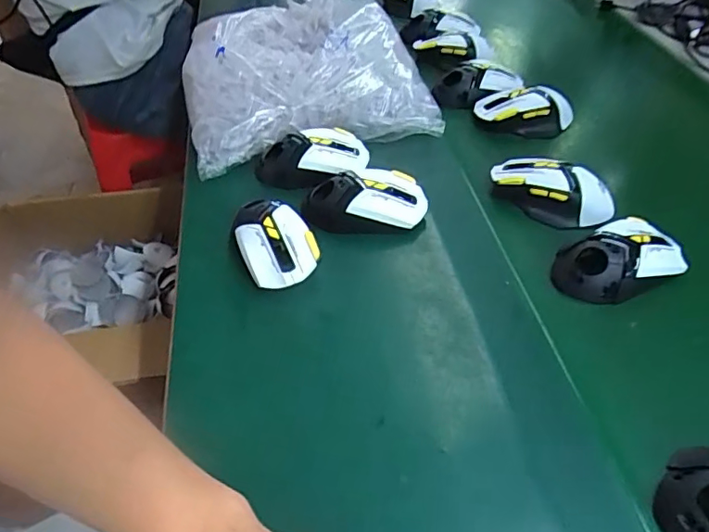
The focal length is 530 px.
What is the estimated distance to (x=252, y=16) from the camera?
2.436ft

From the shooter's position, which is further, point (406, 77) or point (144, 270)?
point (144, 270)

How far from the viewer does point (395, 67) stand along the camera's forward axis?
2.047 ft

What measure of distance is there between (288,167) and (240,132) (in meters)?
0.07

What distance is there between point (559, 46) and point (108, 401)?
1.05 metres

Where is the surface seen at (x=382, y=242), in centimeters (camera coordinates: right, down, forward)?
(2.6, -2.2, 50.8)

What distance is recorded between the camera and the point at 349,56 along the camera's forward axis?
0.63 metres

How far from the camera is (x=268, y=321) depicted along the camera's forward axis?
44.3 cm

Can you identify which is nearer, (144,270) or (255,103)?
(255,103)

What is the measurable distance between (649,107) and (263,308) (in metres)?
0.90

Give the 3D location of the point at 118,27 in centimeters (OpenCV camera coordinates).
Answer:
(-45.1, -45.5, 100.5)

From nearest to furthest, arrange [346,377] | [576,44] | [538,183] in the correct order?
[346,377], [538,183], [576,44]

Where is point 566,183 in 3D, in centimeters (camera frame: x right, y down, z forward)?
(20.5, -7.9, 52.2)

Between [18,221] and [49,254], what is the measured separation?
0.360ft

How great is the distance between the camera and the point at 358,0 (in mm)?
699

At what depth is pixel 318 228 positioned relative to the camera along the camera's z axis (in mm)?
513

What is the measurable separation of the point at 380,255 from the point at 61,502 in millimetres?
312

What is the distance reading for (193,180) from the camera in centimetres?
56.8

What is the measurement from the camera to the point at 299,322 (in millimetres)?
441

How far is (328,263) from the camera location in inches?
19.05

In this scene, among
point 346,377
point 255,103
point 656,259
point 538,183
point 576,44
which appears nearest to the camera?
point 346,377

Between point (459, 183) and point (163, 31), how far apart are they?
80.6 centimetres
